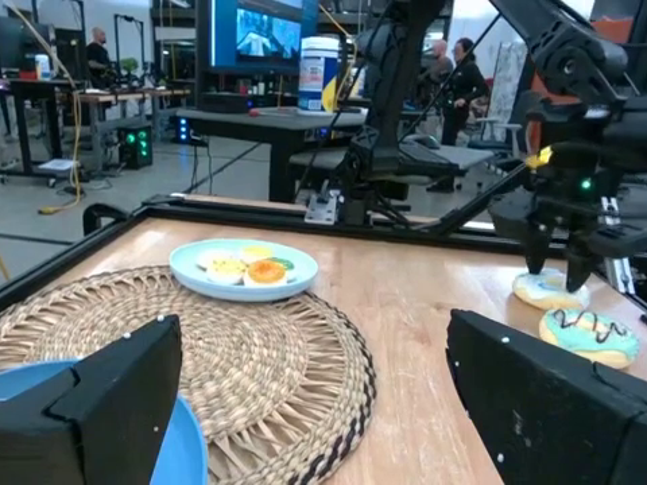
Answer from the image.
Relative to the jaws, the side-to-side position of the blue plate at 190,275 is 10.4cm to the left.
Along where the gripper points, the separation between its tips and the blue plate at 190,275 is 37.0cm.
